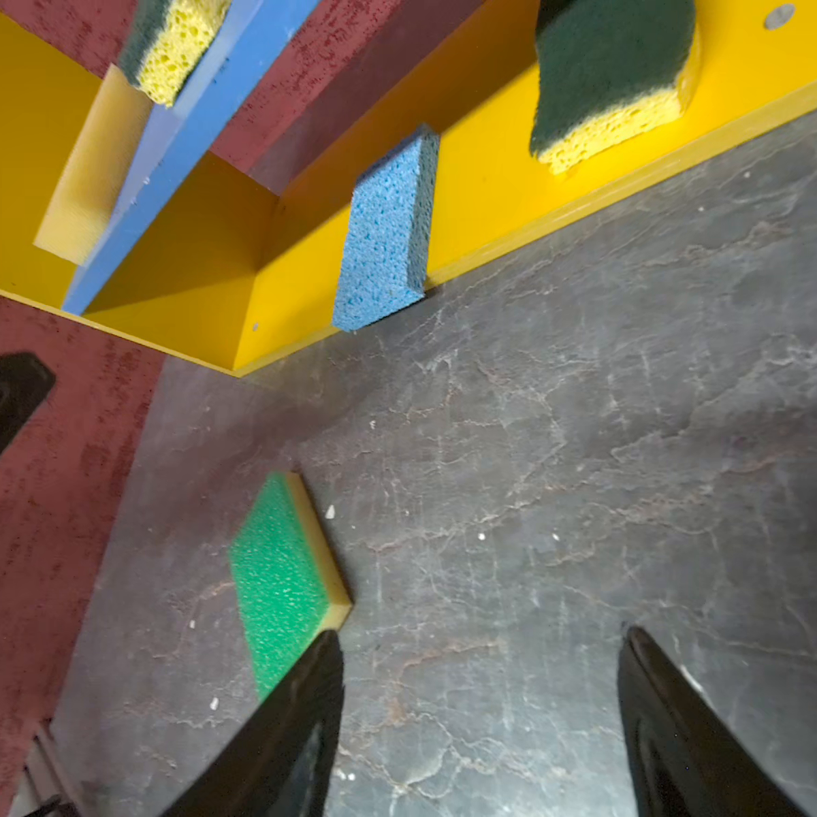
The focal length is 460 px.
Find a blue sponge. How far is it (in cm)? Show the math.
Position in the image: (383, 265)
Endpoints: (375, 320), (404, 142)
Span in pixels = sqrt((404 - 375)^2 + (320 - 142)^2) = 180 px
Real span ≈ 11.8 cm
Distance from the camera = focal length * real span / span in pixels = 460 * 11.8 / 180 = 30.2 cm
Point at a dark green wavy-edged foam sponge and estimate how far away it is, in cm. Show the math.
Position in the image: (615, 49)
Endpoints: (539, 86), (694, 86)
Span in pixels = 694 - 539 = 155 px
Real span ≈ 6.8 cm
Distance from the camera = focal length * real span / span in pixels = 460 * 6.8 / 155 = 20.2 cm
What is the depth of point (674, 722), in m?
0.07
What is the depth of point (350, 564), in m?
0.27
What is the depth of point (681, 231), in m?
0.19
